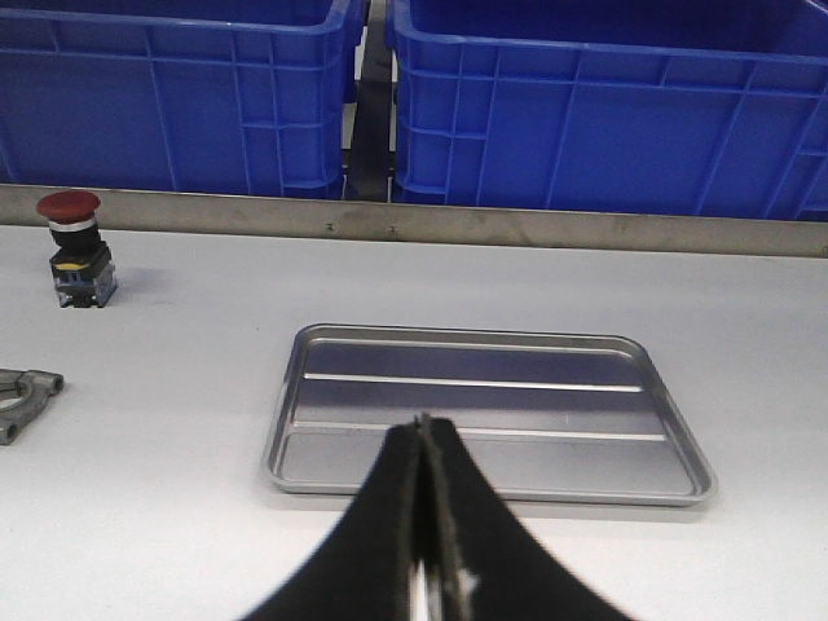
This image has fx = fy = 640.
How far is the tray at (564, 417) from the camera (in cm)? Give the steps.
True size ~ 23.5 cm
Edge pixels: (277, 407), (683, 421)
Size in the image = sqrt((683 - 277)**2 + (421 - 407)**2) = 406 px
Depth = focal length * true size / size in the image = 640 * 23.5 / 406 = 37.0 cm
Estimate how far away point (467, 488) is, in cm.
8.8
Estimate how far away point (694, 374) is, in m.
0.429
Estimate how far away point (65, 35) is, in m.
0.482
